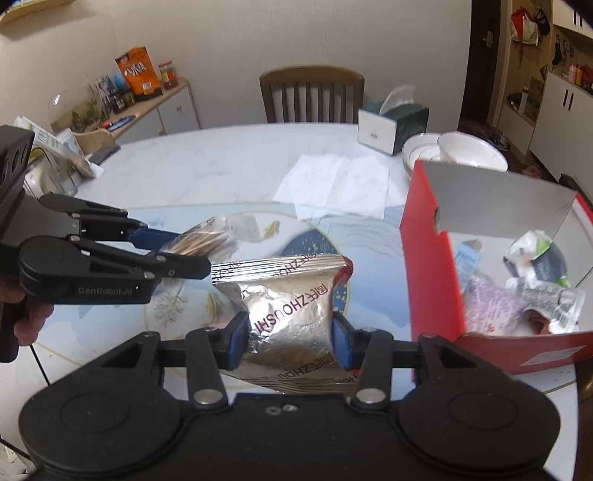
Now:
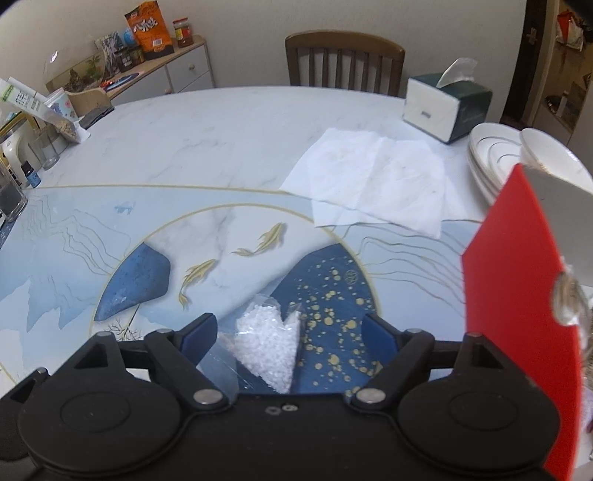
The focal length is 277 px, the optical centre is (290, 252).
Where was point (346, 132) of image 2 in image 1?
[315, 157]
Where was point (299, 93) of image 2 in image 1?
[277, 129]
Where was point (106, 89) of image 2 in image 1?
[108, 130]
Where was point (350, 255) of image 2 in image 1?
[322, 235]
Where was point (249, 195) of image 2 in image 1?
[251, 206]
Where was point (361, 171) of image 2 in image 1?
[327, 183]
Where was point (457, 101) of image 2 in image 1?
[394, 123]
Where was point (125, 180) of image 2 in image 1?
[151, 204]
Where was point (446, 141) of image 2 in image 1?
[391, 154]
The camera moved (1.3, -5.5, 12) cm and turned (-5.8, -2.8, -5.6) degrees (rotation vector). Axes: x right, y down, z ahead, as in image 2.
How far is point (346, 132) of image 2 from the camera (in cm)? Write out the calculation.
Same point in image 1: (315, 157)
Lens distortion: too large to triangulate
Depth by eye: about 33.5 cm
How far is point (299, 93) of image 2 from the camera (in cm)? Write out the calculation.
Same point in image 1: (277, 129)
Lens distortion: too large to triangulate
Depth by eye: about 43.1 cm
